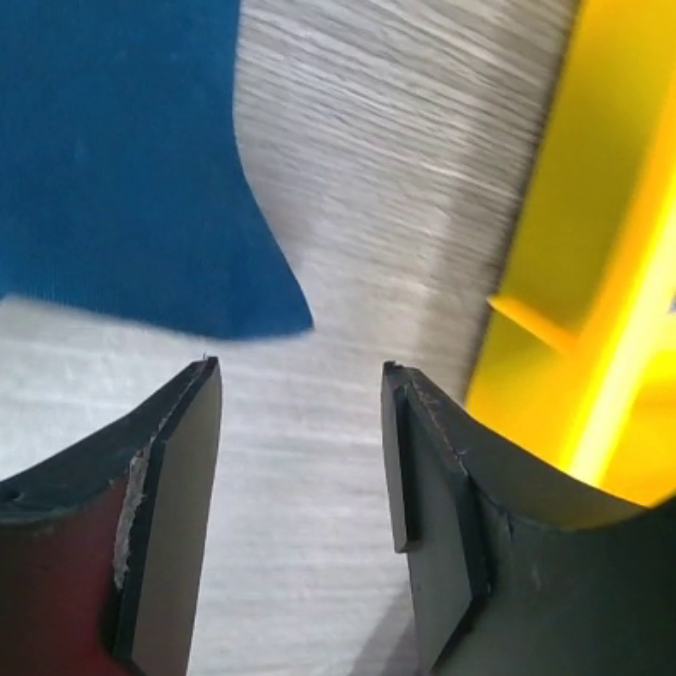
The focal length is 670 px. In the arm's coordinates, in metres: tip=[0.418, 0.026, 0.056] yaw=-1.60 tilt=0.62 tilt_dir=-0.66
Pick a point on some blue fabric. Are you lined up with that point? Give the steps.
Blue fabric: at (0, 69)
Going straight down, the gripper lands at: (255, 320)
Error right in the picture ≈ -0.053 m
Error up in the picture ≈ 0.065 m
Picture right, in the arm's axes = (cos(yaw), sin(yaw)) = (cos(-1.60), sin(-1.60)) = (-0.029, -1.000)
Picture up, in the arm's axes = (-sin(yaw), cos(yaw)) = (1.000, -0.029)
Move = error right · picture right + error up · picture up = -0.053 · (-0.029, -1.000) + 0.065 · (1.000, -0.029) = (0.067, 0.051) m
Goal = tip + move = (0.418, 0.026) + (0.067, 0.051) = (0.485, 0.077) m
Distance to move = √(0.067² + 0.051²) = 0.084 m
Lined up (within 0.02 m)? 0.084 ≥ 0.02, so no
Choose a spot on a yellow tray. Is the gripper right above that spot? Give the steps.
Yellow tray: at (668, 2)
Going straight down, the gripper lands at: (255, 320)
Error right in the picture ≈ 0.092 m
Error up in the picture ≈ 0.080 m
Picture right, in the arm's axes = (cos(yaw), sin(yaw)) = (cos(-1.60), sin(-1.60)) = (-0.029, -1.000)
Picture up, in the arm's axes = (-sin(yaw), cos(yaw)) = (1.000, -0.029)
Move = error right · picture right + error up · picture up = 0.092 · (-0.029, -1.000) + 0.080 · (1.000, -0.029) = (0.077, -0.094) m
Goal = tip + move = (0.418, 0.026) + (0.077, -0.094) = (0.495, -0.068) m
Distance to move = √(0.077² + (-0.094)²) = 0.122 m
Lined up (within 0.02 m)? 0.122 ≥ 0.02, so no
